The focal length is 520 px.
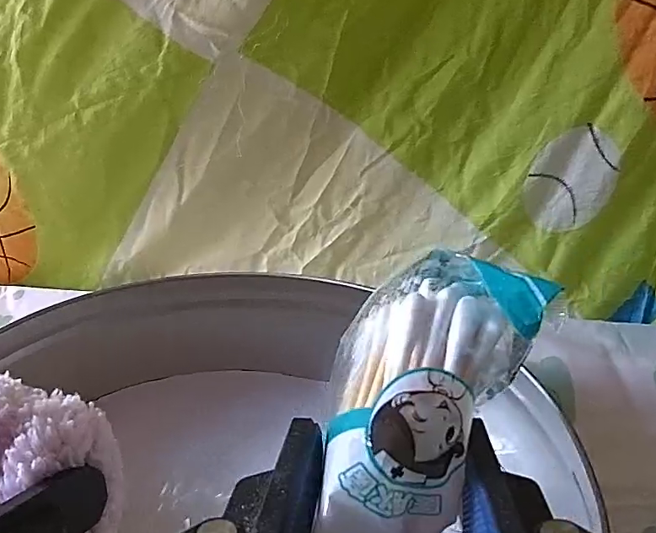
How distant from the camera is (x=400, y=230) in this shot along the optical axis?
0.335m

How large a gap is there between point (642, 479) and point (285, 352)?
0.190 metres

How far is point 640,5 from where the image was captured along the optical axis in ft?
0.770

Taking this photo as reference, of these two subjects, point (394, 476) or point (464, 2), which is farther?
point (464, 2)

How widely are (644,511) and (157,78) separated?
0.352 metres

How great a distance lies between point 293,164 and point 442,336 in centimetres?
24.3

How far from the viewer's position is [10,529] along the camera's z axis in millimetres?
91

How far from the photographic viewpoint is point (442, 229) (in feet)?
1.071

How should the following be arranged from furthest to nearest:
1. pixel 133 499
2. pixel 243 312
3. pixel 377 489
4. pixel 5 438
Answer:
1. pixel 243 312
2. pixel 133 499
3. pixel 5 438
4. pixel 377 489

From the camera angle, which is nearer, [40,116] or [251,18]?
[251,18]

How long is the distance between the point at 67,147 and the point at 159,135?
0.073m

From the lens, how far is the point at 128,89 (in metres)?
0.302

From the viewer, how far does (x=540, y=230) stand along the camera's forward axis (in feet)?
1.011

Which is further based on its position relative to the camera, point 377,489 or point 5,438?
point 5,438

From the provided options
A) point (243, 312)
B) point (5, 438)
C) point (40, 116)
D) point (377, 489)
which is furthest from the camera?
point (40, 116)

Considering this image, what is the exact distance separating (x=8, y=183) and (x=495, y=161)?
35.4 centimetres

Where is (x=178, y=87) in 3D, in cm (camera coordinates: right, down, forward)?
(-9.5, -11.2, 30.1)

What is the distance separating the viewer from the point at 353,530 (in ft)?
0.285

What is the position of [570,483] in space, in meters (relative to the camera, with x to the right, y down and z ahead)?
(0.074, 0.067, 0.138)

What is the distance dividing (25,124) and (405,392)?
0.346 meters

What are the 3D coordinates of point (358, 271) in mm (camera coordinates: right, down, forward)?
(21, 4, 355)

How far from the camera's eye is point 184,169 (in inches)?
13.24

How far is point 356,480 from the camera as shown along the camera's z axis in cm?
9.0
